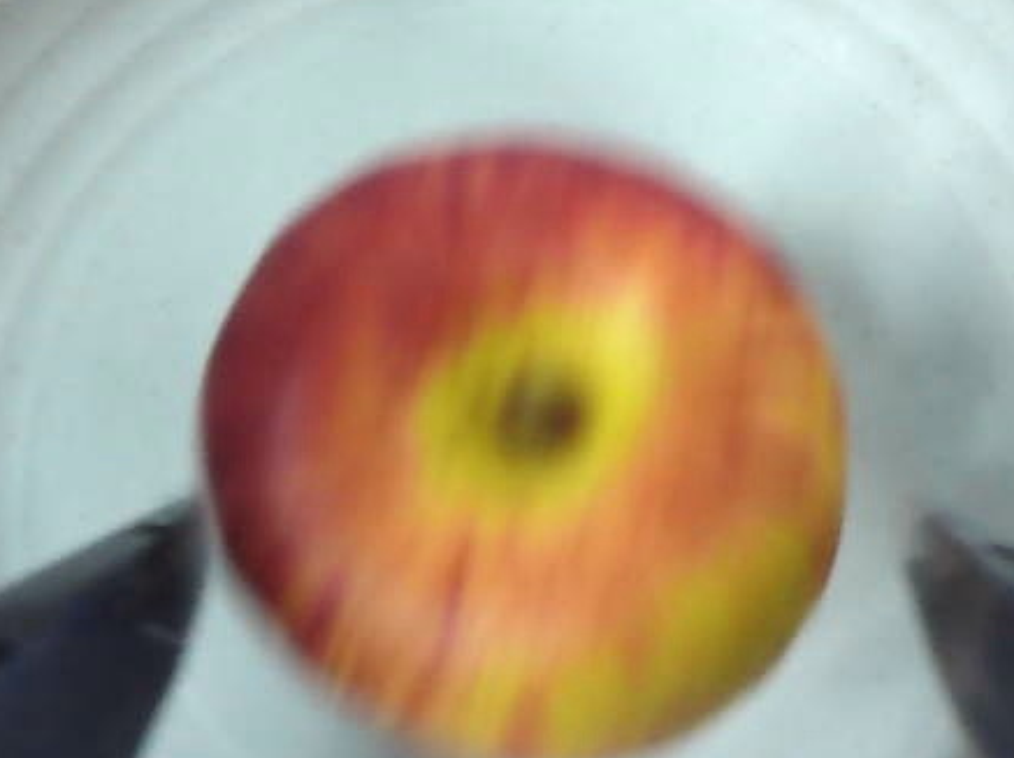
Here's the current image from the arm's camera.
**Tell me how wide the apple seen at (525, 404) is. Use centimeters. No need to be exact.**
6

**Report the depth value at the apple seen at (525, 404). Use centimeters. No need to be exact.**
9

